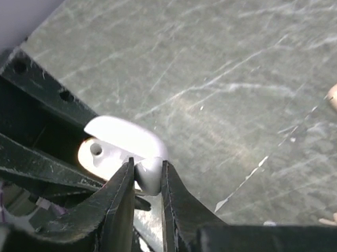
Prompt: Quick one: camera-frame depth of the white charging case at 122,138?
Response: 17.9cm

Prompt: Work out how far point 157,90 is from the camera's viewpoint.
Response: 52.5cm

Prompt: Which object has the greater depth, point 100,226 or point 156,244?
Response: point 156,244

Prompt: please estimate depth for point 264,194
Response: 43.5cm

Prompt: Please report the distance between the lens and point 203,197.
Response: 45.3cm

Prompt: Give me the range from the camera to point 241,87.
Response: 49.1cm

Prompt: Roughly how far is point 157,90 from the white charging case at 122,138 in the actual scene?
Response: 35.3cm

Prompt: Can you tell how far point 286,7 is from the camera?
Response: 51.5cm

